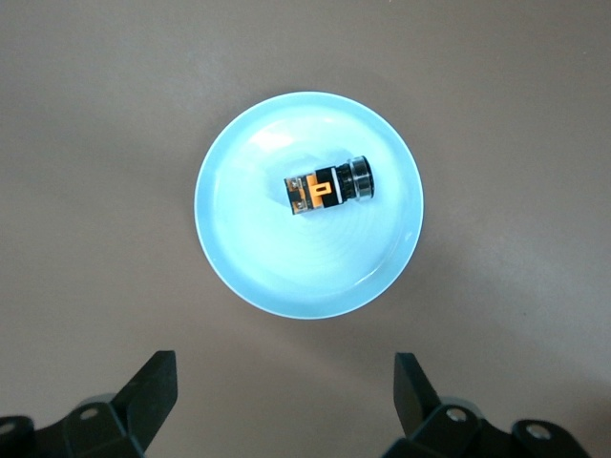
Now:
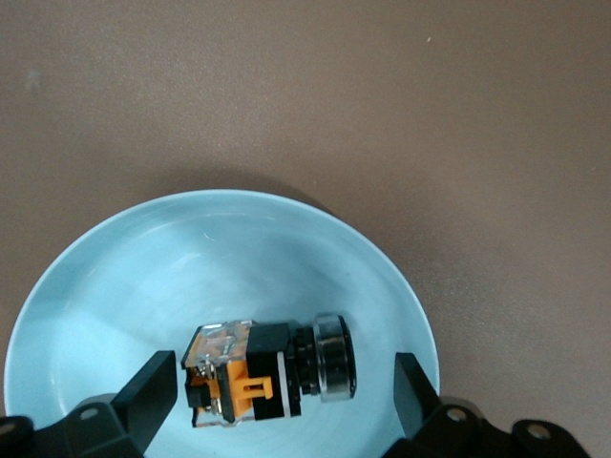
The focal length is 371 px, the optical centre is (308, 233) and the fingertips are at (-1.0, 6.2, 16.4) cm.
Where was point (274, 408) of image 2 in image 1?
[333, 200]
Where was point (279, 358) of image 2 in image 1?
[333, 171]
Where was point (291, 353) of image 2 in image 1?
[339, 171]
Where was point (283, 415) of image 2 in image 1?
[338, 203]
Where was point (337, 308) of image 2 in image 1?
[361, 155]
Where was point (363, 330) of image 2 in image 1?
[378, 170]
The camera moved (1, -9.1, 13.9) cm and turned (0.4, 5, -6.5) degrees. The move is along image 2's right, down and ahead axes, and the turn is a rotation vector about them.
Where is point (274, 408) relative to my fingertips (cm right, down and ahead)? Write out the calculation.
In image 1: (333, 200)
Lens distortion: small
Without the rotation = (333, 200) rotated by (-0.4, -5, 6.5) degrees = (304, 204)
Disparity in y = 204 − 408 = -204 px
Pixels from centre = 204 − 233 = -29 px
Depth = (focal length × move down − pixels from centre × move ahead) / disparity = (371 × (-9.1) − (-29) × 13.9) / (-204) = (-3376.1 − (-403.1)) / (-204) = -2973 / (-204) = 14.6 cm
Right of the camera = (x − centre x) × depth / focal length = (274 − 308) × 14.6 / 371 = -1.3 cm
Down from the camera = (y − centre y) × depth / focal length = (408 − 233) × 14.6 / 371 = 6.9 cm
Offset = (right, down, depth) − fingertips = (-1.3, 6.9, 14.6) − (-1.0, 6.2, 16.4) = (-0.3, 0.7, -1.8) cm
Between the fingers? yes
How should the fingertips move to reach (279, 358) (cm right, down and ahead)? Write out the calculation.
In image 1: (333, 171)
Lens distortion: small
Without the rotation = (333, 171) rotated by (-0.4, -5, 6.5) degrees = (307, 175)
Disparity in y = 175 − 358 = -183 px
Pixels from centre = 175 − 233 = -58 px
Depth = (focal length × move down − pixels from centre × move ahead) / disparity = (371 × (-9.1) − (-58) × 13.9) / (-183) = (-3376.1 − (-806.2)) / (-183) = -2569.9 / (-183) = 14.0 cm
Right of the camera = (x − centre x) × depth / focal length = (279 − 308) × 14.0 / 371 = -1.1 cm
Down from the camera = (y − centre y) × depth / focal length = (358 − 233) × 14.0 / 371 = 4.7 cm
Offset = (right, down, depth) − fingertips = (-1.1, 4.7, 14.0) − (-1.0, 6.2, 16.4) = (-0.1, -1.5, -2.4) cm
Between the fingers? maybe
